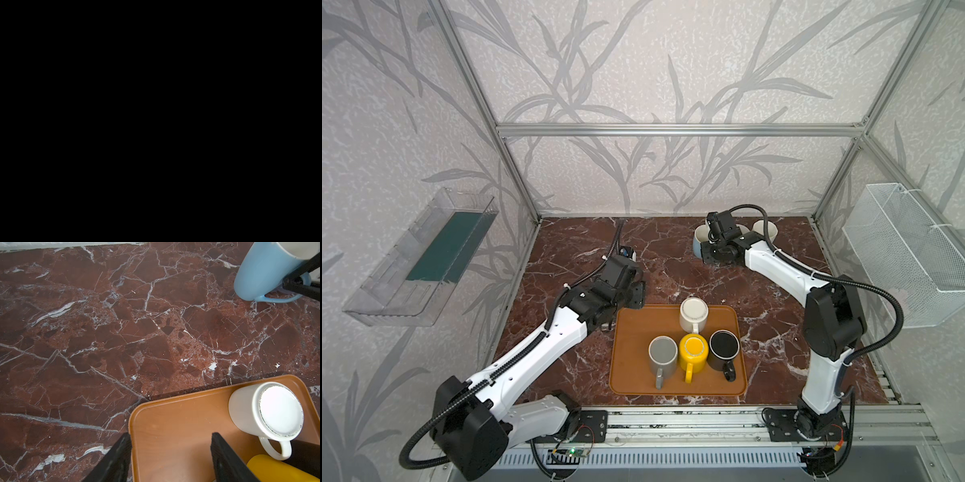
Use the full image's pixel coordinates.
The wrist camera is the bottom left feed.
The light blue mug at [266, 270]: how far above or below the gripper axis, as the wrist camera sees it? Answer: Looks like 114 mm up.
how far in front of the tool tip is the orange tray at [167, 421], along the approach Answer: It's 129 mm.
In this image, is the white mug at [267, 410] less than 430 mm from the tips of the fingers? (yes/no) Answer: yes
